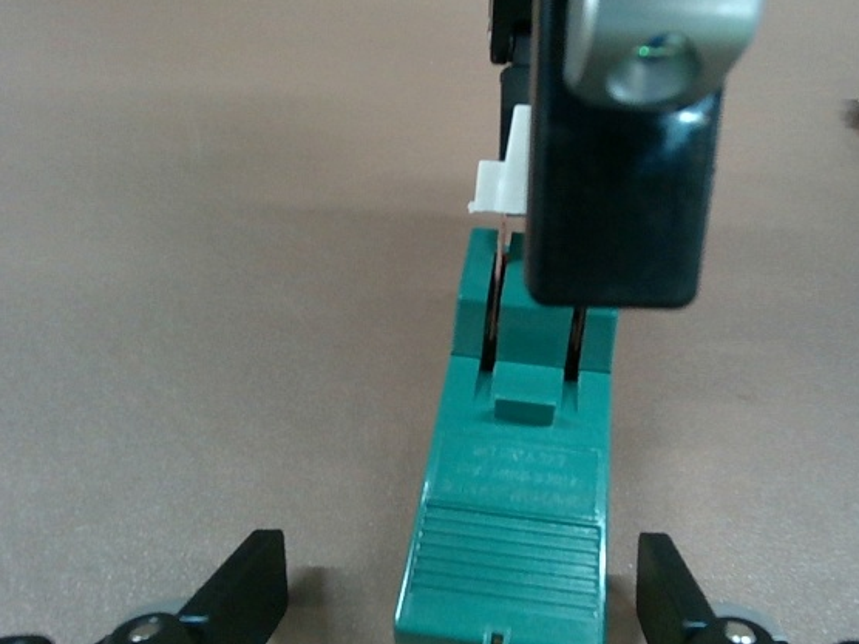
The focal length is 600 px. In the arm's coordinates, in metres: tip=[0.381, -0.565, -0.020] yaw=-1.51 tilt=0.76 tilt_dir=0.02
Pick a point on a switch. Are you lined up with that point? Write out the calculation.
Switch: pixel (519, 456)
Going straight down, the gripper lands at: (461, 566)
Offset right in the picture ~ 0.014 m
Offset up in the picture ~ 0.012 m
Picture right, in the arm's axes = (cos(yaw), sin(yaw)) = (cos(-1.51), sin(-1.51)) = (0.061, -0.998)
Picture up, in the arm's axes = (-sin(yaw), cos(yaw)) = (0.998, 0.061)
Move = offset right * picture right + offset up * picture up = 0.014 * (0.061, -0.998) + 0.012 * (0.998, 0.061) = (0.013, -0.013) m
New position = tip + move = (0.381, -0.565) + (0.013, -0.013) = (0.394, -0.578) m
Length of the move = sqrt(0.013**2 + (-0.013)**2) = 0.018 m
Lined up (within 0.02 m)? 0.018 < 0.02, so yes
